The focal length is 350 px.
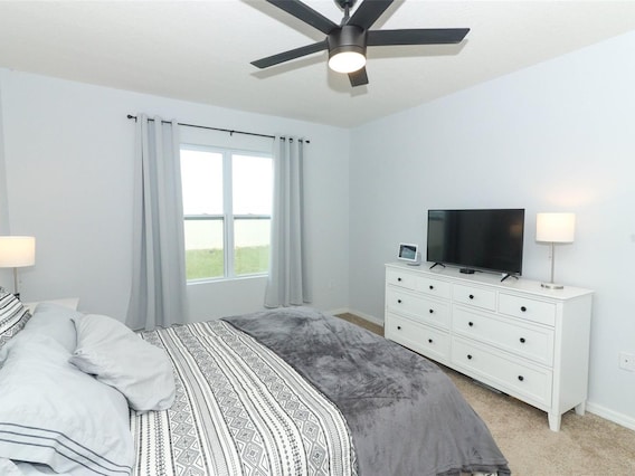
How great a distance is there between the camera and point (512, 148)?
301 centimetres

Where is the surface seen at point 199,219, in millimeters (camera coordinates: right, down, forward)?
(-1324, -207, 3895)

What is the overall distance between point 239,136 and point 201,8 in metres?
2.02

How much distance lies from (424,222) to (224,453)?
125 inches

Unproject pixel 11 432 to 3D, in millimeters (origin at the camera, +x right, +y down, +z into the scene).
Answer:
(-837, 534, 944)

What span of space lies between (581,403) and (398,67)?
288 cm

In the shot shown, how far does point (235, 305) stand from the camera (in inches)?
163

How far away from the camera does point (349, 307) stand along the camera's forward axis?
5.00m

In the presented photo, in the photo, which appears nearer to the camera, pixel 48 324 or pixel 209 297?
pixel 48 324

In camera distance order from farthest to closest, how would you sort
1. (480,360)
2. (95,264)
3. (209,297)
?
(209,297) → (95,264) → (480,360)

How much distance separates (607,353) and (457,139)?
214 cm

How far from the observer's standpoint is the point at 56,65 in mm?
2776

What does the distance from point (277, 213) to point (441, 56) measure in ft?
7.80

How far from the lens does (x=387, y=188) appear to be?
4293mm

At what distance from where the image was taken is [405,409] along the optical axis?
1492 millimetres

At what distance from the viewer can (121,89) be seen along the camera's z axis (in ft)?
10.9

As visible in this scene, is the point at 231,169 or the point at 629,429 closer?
the point at 629,429

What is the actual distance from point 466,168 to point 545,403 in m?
2.07

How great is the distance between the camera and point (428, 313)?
10.6 feet

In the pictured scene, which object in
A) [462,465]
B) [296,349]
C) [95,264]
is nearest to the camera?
[462,465]

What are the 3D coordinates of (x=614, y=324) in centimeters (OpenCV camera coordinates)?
(206, 60, 245)

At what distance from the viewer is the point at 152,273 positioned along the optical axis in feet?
11.2
